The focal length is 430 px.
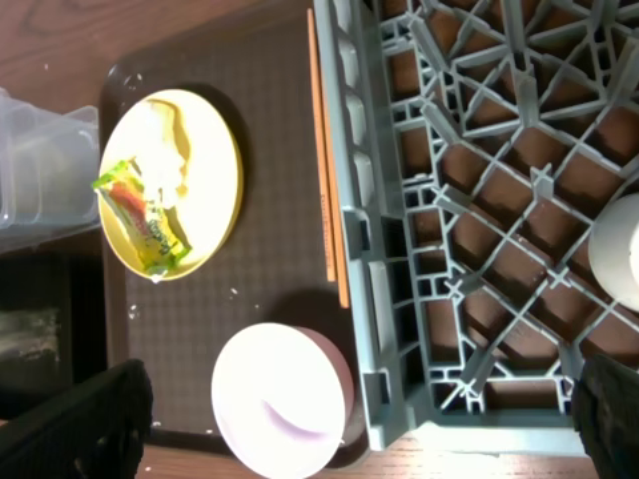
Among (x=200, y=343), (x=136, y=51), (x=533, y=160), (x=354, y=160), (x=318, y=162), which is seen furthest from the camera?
(x=136, y=51)

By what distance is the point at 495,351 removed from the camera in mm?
297

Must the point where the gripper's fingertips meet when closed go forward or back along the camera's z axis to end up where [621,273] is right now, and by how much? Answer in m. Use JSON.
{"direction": "forward", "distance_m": 0.108}

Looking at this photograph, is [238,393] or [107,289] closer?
[238,393]

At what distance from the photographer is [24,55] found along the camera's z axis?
1.911ft

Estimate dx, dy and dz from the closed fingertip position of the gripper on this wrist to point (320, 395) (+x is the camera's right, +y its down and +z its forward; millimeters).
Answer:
(-7, 94, 262)

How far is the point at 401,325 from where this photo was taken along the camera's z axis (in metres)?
0.297

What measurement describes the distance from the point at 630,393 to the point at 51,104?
64.3 centimetres

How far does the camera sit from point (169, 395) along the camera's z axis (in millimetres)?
445

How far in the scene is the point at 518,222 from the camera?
28.1cm

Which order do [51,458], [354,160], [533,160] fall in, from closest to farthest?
[51,458], [354,160], [533,160]

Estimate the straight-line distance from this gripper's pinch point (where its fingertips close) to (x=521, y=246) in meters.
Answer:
0.229

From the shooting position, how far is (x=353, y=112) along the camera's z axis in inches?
10.67

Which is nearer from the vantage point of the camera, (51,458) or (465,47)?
(51,458)

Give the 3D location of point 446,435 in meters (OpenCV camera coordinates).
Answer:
(0.087, 0.134, 0.287)

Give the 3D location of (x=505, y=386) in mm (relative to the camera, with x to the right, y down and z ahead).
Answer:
(130, 103, 292)

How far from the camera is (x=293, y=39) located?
0.385 meters

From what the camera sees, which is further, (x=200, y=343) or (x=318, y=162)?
(x=200, y=343)

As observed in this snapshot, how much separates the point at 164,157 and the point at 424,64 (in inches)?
10.10

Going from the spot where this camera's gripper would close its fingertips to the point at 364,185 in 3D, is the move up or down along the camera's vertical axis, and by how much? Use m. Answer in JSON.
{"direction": "up", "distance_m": 0.068}

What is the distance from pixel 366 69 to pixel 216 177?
18.7cm

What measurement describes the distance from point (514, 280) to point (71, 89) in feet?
1.758

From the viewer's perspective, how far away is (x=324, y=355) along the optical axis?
319 millimetres

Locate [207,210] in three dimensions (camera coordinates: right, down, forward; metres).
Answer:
(-0.107, -0.028, 0.425)

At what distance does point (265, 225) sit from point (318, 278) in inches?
2.82

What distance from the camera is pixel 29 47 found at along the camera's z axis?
1.892ft

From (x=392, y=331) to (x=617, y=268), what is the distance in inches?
5.09
